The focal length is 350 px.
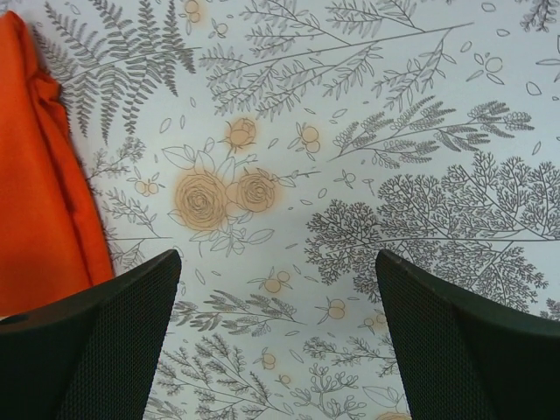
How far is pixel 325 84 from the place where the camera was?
8.08 inches

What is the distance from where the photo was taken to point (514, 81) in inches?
7.19

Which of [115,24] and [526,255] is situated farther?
[115,24]

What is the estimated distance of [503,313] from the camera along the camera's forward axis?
8.1cm

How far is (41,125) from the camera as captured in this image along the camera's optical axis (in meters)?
0.23

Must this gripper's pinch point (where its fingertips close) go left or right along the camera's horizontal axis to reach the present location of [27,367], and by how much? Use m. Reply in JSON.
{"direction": "left", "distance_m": 0.044}

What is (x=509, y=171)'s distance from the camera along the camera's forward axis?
0.631 feet

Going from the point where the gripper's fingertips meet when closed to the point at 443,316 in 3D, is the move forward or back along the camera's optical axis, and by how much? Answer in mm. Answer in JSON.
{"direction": "back", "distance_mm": 61}

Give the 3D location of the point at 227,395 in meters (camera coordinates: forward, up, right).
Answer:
(0.273, -0.145, -0.042)

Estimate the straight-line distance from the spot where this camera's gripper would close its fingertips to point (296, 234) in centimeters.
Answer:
8.2

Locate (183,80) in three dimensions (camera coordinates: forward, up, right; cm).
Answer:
(22.5, 8.8, -6.4)

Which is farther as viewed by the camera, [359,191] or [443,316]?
[359,191]

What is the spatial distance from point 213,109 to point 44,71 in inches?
5.21

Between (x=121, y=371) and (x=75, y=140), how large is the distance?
0.22 metres

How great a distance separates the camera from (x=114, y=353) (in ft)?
0.30

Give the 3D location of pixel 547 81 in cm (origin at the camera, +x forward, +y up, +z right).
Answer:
(17.9, 7.0, 14.1)

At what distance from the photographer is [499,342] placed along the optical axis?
66 millimetres

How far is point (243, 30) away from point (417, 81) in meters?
0.11

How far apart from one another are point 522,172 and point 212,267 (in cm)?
20.5

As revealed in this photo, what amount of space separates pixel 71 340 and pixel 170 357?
228mm

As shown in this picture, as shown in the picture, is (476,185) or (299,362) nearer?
(476,185)

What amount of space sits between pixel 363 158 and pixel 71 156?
0.21 m

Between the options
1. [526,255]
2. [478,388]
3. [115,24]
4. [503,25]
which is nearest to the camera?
[478,388]

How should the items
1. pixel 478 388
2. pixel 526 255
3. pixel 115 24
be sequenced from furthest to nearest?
pixel 115 24 → pixel 526 255 → pixel 478 388

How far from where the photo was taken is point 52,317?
0.08 meters

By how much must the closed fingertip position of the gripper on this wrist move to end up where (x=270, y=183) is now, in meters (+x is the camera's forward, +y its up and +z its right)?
(0.077, 0.039, -0.005)

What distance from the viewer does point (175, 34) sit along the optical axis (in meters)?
0.22
